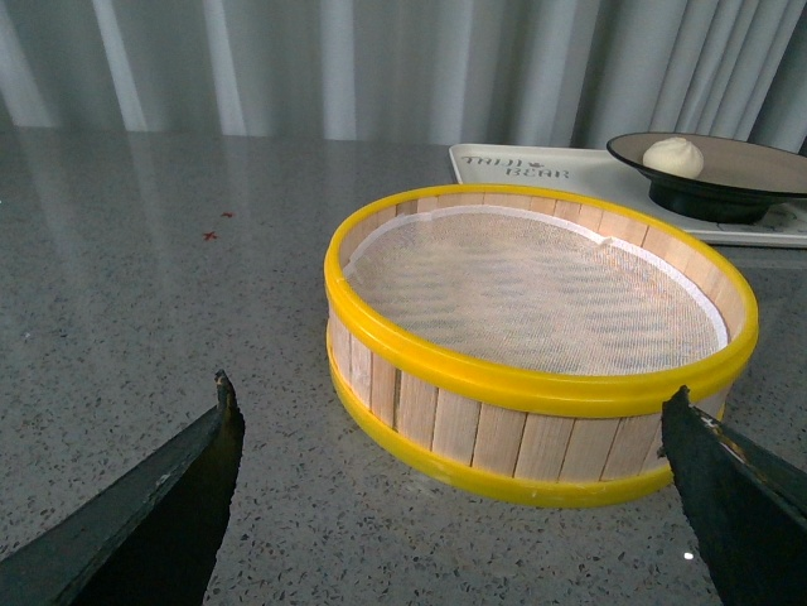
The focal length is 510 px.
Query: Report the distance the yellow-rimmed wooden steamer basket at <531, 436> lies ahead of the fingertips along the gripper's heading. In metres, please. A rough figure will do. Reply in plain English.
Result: Depth-wise, along the approach, the yellow-rimmed wooden steamer basket at <531, 436> lies in front of the fingers by 0.06 m.
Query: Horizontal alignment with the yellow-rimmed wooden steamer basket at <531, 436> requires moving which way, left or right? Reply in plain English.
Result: Aligning the TCP with the yellow-rimmed wooden steamer basket at <531, 436> requires a shift to the right.
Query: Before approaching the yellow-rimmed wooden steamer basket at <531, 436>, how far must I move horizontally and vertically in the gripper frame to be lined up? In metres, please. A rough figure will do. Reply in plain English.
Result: In the gripper's own frame, pointing the fingers straight at the yellow-rimmed wooden steamer basket at <531, 436> calls for a shift of 0.04 m right and 0.07 m down.
